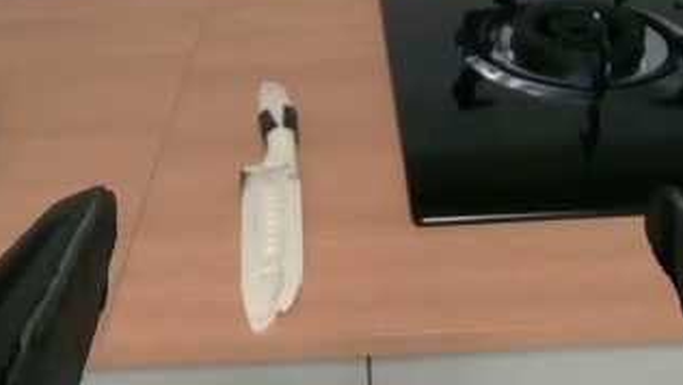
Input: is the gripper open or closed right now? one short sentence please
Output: the gripper is open.
Input: depth from camera for the spot at [614, 236]
Output: 0.439 meters
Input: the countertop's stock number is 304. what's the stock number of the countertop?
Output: it's 304
Input: What depth would a depth sensor at the camera report for the knife seen at [273, 223]?
Output: 0.437 meters
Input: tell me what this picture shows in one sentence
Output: a white knife-shaped object with dark bands on its handle lies on a wood-look countertop next to a black gas stove, with dark gripper fingers at both sides.
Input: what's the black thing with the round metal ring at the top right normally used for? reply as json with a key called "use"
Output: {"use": "cooking food"}
Input: Could you estimate how far the spot at [273, 262] is from the camera?
Output: 0.415 meters
Input: distance from the spot at [295, 204] to the knife seen at [273, 223]?
Output: 0.026 meters
